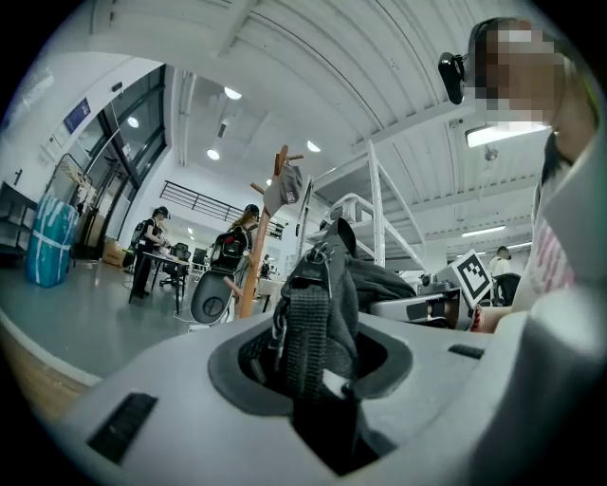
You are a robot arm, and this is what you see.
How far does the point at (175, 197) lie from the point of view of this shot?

approx. 425.3 centimetres

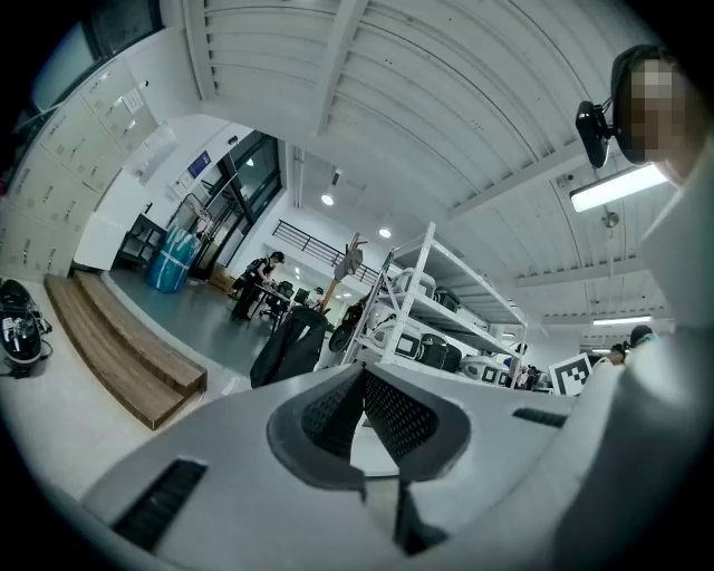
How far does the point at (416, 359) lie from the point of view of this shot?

approx. 117.5 centimetres

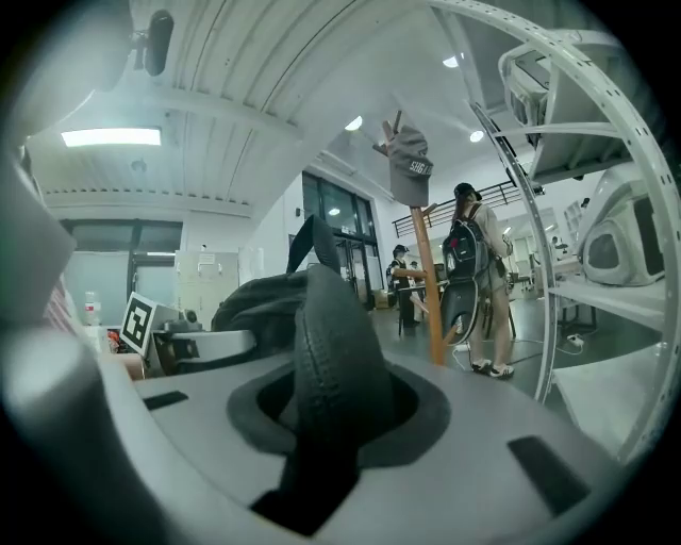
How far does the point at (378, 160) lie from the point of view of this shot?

approx. 452.0 centimetres

